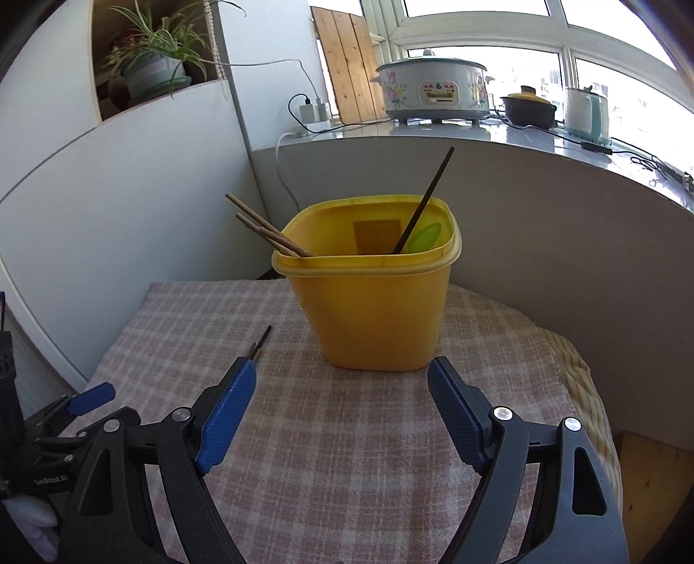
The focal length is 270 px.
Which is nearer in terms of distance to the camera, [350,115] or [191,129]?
[191,129]

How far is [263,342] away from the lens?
0.312 m

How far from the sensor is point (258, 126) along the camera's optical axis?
522mm

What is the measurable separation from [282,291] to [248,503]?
0.288m

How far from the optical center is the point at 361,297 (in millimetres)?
185

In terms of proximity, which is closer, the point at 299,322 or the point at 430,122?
the point at 299,322

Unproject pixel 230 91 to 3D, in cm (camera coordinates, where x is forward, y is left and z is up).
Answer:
(44.0, 25.2, 44.4)

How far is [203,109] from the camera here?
41.7 cm

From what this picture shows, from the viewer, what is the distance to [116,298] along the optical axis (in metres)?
0.402

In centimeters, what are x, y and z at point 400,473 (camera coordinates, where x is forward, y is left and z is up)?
(16.8, -4.5, -14.4)

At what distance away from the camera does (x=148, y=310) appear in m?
0.411

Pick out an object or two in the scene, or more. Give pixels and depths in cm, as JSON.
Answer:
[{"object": "yellow container", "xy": [369, 313], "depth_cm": 19.4}, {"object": "green spoon", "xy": [427, 237], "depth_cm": 22.9}]

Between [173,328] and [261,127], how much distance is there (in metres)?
0.480

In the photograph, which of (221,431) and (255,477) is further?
(255,477)

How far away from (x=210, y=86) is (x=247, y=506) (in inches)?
27.42

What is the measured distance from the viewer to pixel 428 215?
233 mm

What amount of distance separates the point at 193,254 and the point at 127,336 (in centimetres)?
23.8

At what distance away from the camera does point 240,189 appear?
566 millimetres
